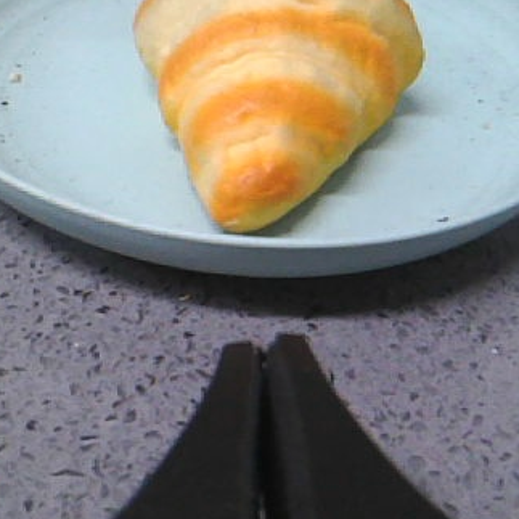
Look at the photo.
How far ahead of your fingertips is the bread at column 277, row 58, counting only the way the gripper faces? Roughly 10.4cm
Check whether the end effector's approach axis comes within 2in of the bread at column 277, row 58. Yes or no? Yes
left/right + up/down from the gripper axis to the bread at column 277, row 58 0.3cm to the right, 3.0cm up
